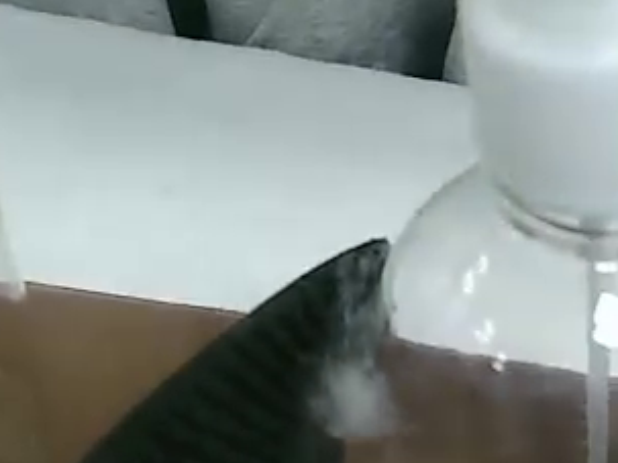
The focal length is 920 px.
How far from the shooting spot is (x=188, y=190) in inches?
11.73

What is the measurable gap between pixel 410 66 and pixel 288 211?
0.10 meters

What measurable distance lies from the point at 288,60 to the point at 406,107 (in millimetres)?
58

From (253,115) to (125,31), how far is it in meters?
0.09

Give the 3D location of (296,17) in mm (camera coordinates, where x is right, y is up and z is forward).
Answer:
(-5, 83, 356)

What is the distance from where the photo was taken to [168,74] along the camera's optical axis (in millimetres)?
360

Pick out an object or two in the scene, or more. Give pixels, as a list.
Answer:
- brown box wall (60, 368)

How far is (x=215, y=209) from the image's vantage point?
28.9cm

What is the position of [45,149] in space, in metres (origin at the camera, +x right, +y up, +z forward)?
(-0.085, 0.028, 0.322)

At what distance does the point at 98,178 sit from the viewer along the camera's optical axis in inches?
12.03

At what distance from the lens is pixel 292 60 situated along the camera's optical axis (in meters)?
0.36

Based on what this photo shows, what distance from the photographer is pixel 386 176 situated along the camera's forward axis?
0.981 feet

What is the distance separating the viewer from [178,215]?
0.29m

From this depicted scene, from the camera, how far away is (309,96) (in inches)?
13.40
